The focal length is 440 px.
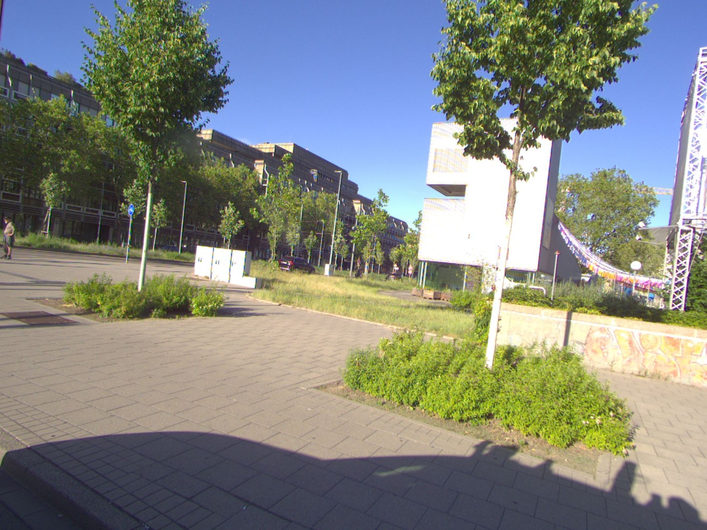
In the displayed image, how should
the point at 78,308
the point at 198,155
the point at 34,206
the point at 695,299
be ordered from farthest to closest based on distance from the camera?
the point at 34,206, the point at 695,299, the point at 198,155, the point at 78,308

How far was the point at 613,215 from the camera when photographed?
208 feet

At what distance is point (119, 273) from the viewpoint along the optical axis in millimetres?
18055

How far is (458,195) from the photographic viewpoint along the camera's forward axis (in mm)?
38532

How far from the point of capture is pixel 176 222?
6907 cm

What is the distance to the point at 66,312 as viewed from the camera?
794cm

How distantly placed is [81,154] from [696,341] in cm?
6235

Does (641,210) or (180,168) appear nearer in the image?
(180,168)

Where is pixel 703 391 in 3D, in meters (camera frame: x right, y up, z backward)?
(5.68, -1.97, -6.72)

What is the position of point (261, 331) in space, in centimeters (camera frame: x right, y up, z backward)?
(-160, -114, -774)

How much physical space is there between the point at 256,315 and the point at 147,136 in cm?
406

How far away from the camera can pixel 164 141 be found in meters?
9.37

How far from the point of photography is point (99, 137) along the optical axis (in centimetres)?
5431

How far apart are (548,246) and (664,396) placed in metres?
29.2

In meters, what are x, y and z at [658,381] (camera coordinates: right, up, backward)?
(5.17, -1.90, -7.07)

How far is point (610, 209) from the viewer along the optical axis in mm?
62561

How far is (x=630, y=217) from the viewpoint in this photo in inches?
2378

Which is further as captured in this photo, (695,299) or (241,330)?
(695,299)

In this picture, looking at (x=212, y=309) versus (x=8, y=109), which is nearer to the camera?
(x=212, y=309)

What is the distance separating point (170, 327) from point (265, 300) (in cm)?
515

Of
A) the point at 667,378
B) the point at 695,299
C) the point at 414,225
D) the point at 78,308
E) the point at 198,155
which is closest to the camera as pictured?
the point at 667,378

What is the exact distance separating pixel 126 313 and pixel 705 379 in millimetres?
9847

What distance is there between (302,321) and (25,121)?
56002mm
